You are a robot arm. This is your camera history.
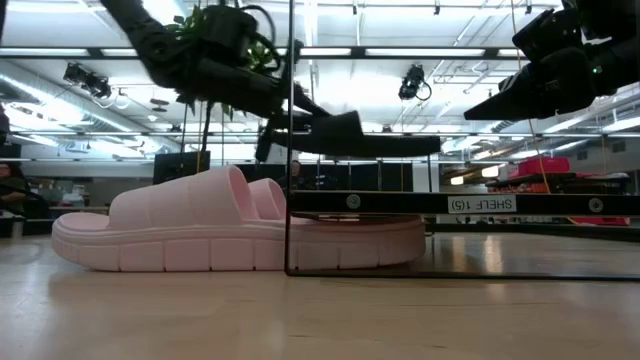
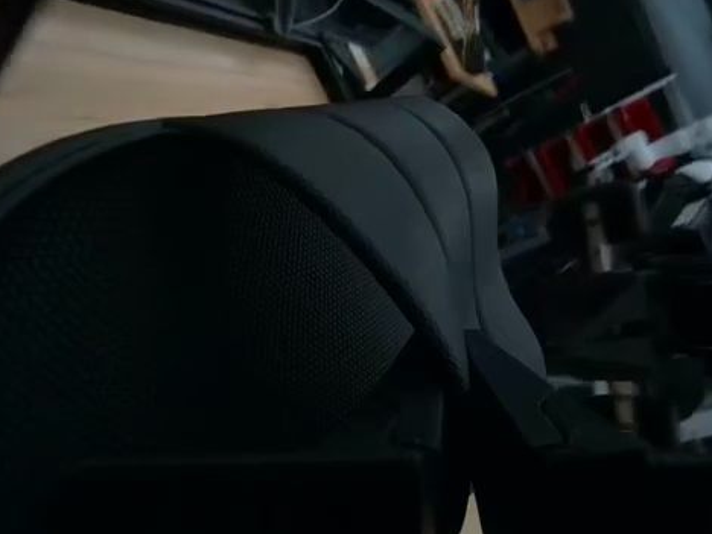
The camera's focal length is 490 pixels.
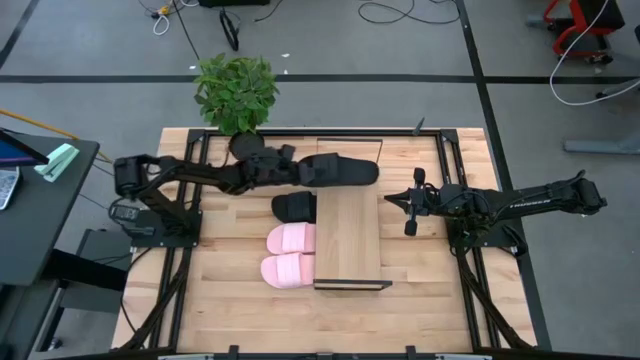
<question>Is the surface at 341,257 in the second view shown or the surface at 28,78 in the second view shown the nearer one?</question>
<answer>The surface at 341,257 in the second view shown</answer>
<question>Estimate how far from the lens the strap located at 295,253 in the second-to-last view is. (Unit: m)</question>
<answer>About 0.120 metres</answer>
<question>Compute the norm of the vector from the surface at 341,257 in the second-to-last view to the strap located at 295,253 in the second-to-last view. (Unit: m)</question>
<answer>About 0.011 metres</answer>
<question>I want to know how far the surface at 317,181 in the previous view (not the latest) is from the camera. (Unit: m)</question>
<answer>About 0.079 metres</answer>
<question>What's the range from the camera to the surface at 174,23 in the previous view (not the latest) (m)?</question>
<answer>About 0.397 metres</answer>
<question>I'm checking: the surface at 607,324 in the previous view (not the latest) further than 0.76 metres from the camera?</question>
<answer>No</answer>
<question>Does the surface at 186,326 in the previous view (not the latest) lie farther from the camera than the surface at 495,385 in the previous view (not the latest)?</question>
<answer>Yes</answer>
